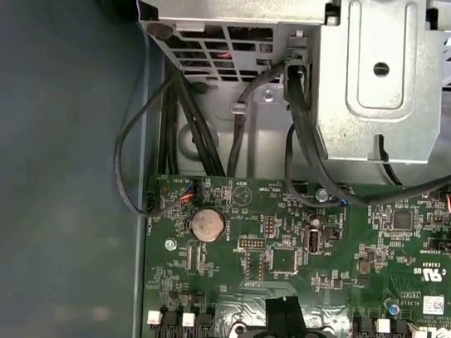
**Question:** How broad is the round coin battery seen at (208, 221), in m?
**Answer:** 0.021m

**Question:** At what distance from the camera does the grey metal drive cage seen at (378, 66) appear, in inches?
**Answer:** 5.1in

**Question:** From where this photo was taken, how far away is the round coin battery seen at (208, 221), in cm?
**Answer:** 20.3cm

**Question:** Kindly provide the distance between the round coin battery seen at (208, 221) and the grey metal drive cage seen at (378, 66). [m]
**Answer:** 0.130m

